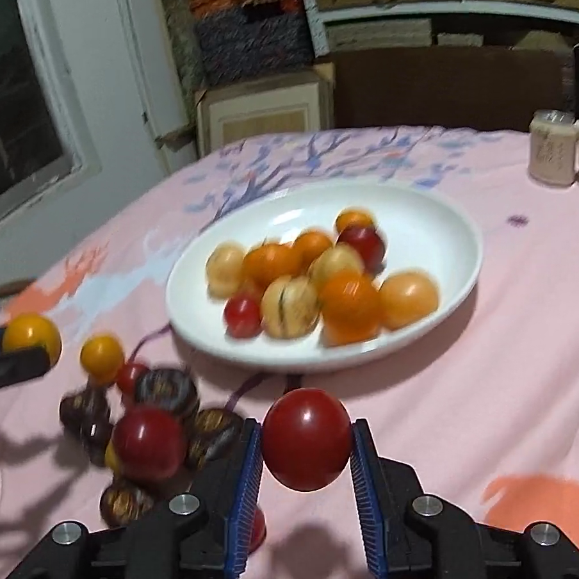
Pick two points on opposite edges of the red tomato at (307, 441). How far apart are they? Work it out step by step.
Actual size: about 3.1 cm
Opposite edges: (307, 388), (307, 492)
Size in the image = 492 - 388 = 104 px
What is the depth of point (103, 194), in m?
1.337
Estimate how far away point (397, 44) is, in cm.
112.0
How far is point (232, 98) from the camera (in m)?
1.415
